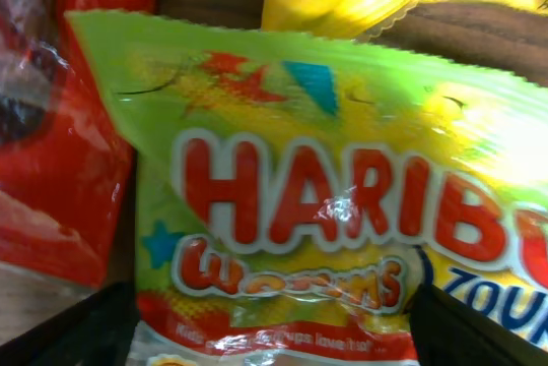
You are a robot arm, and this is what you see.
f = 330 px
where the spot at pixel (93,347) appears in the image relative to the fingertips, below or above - below
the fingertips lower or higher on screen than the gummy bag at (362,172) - lower
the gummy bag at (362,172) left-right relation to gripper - right
